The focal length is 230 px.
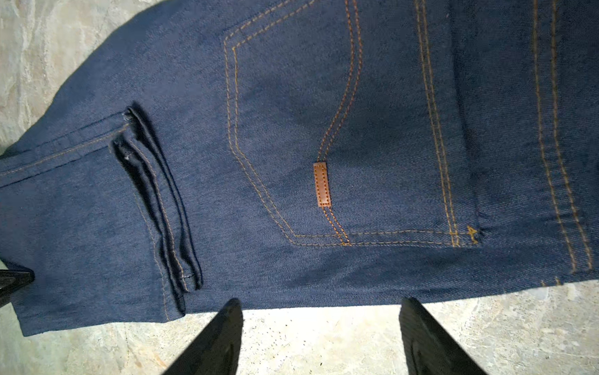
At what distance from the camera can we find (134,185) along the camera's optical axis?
0.22 m

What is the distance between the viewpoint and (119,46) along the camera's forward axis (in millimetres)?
202

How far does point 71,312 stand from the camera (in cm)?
31.5

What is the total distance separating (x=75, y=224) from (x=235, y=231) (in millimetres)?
208

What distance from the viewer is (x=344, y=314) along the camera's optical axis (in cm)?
18.7

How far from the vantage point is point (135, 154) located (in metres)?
0.22

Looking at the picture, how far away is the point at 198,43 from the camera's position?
179mm

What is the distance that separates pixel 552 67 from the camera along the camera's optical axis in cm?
10.6

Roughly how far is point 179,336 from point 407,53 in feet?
1.02

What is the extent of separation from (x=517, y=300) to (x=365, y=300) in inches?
3.79

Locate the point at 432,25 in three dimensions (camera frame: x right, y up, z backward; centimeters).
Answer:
(7.3, 8.3, -12.0)

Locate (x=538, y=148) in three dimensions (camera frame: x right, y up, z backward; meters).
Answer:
(0.128, 0.019, -0.114)

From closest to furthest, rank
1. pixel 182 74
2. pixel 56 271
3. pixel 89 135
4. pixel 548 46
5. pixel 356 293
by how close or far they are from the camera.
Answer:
1. pixel 548 46
2. pixel 356 293
3. pixel 182 74
4. pixel 89 135
5. pixel 56 271

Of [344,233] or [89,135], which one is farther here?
[89,135]

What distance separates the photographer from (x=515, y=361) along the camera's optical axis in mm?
149

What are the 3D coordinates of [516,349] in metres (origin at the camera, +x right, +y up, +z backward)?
(0.145, -0.100, -0.148)

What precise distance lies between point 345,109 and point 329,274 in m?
0.11

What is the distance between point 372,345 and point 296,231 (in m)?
0.10

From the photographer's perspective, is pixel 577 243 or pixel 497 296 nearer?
pixel 577 243

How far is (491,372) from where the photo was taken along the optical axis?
0.513 feet

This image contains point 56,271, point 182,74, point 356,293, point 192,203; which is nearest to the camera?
point 356,293

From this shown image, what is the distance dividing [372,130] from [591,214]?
0.12 metres
